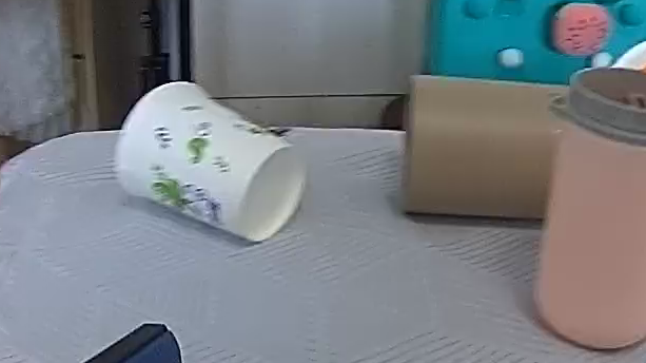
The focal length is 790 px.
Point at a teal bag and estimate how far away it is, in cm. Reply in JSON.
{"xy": [547, 4], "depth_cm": 95.2}
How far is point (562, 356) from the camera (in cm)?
32.8
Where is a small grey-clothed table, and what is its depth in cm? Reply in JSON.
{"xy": [373, 342], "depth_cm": 32.7}
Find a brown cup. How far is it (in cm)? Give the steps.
Location: (478, 163)
Opposite edges: (475, 219), (487, 80)
Size in pixels = √((487 − 475)² + (219 − 80)²) = 140 px
Real size ≈ 7.6 cm
Depth = focal length × real size / size in pixels = 790 × 7.6 / 140 = 42.9 cm
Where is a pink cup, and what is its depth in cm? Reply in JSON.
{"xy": [610, 221], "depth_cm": 30.5}
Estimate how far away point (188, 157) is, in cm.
38.1
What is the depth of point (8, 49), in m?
0.983
